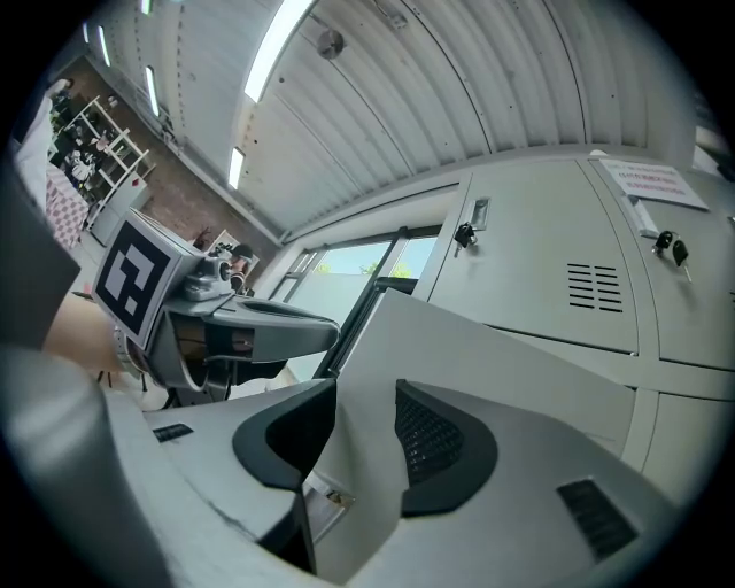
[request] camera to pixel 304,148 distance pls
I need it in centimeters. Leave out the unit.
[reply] 161
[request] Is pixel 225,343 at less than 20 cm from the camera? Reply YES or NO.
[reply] YES
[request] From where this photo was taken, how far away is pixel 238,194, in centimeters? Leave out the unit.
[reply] 308
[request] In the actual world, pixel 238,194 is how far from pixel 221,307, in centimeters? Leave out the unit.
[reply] 467
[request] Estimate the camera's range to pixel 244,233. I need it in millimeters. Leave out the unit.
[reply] 3465
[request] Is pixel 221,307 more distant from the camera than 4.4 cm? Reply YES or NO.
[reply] YES
